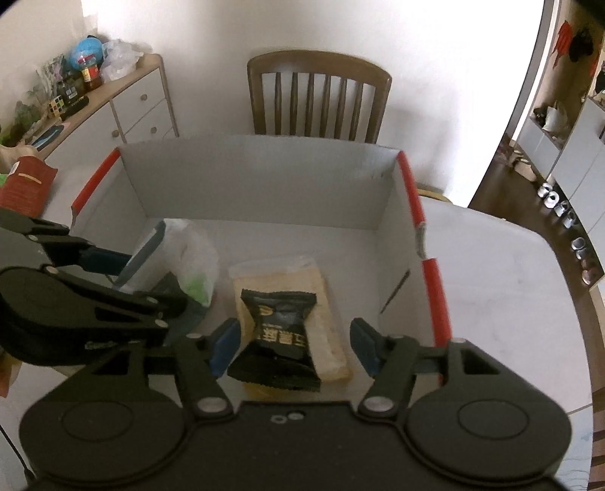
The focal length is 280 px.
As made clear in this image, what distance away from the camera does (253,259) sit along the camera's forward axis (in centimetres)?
28.1

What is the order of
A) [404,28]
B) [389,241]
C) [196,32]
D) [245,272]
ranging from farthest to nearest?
[196,32]
[404,28]
[245,272]
[389,241]

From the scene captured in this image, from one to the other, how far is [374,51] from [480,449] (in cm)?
96.4

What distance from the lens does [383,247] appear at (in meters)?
0.260

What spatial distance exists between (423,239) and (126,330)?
17.4cm

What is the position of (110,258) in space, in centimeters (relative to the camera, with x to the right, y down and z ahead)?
(-14.0, 0.1, 18.0)

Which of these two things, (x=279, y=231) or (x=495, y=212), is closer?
(x=279, y=231)

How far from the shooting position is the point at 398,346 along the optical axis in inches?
3.51

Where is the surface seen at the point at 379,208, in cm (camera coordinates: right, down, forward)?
(8.3, -4.9, 27.0)

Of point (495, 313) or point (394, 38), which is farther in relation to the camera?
point (394, 38)

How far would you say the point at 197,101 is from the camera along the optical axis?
0.899 metres

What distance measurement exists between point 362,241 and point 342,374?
148mm

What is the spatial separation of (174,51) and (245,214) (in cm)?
89.2

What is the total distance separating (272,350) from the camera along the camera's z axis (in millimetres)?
146

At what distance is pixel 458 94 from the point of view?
72.5 cm

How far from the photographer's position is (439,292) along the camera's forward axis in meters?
0.141

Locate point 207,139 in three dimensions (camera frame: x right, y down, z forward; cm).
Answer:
(-7.8, -10.4, 22.4)

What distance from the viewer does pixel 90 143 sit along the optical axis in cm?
55.2

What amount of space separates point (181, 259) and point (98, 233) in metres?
0.106

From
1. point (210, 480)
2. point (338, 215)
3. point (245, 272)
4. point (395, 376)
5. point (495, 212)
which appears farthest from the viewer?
point (495, 212)

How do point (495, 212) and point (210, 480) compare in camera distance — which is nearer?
point (210, 480)

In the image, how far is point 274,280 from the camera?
0.763 feet

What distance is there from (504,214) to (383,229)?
5.900 feet
